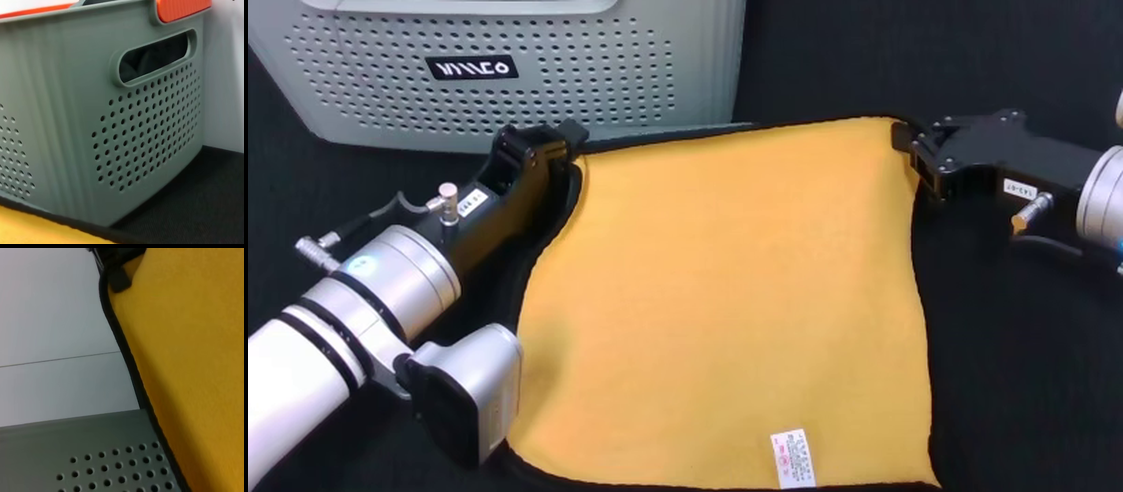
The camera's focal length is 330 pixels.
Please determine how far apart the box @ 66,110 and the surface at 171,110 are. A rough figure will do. 0.13 m.
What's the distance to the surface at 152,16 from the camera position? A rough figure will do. 0.26 m.
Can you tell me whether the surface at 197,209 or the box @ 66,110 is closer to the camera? The box @ 66,110.
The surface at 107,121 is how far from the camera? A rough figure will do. 0.27 m.
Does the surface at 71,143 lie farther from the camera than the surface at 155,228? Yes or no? No.
